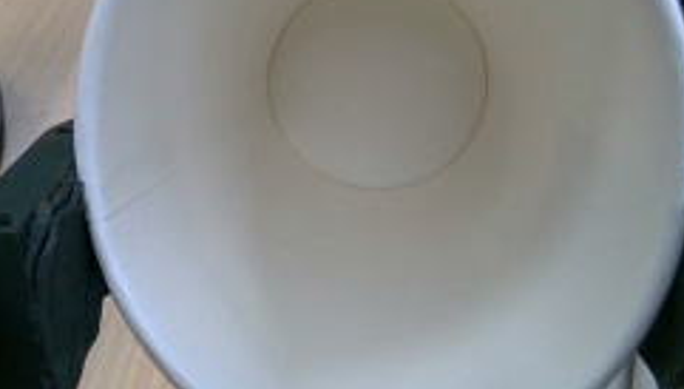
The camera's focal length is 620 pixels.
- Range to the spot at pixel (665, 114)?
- 75 mm or so.
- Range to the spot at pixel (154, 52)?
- 78 mm or so.
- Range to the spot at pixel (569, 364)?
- 80 mm or so.
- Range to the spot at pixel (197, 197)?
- 91 mm or so.
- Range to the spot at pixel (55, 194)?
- 73 mm or so.
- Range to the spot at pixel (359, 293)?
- 97 mm or so.
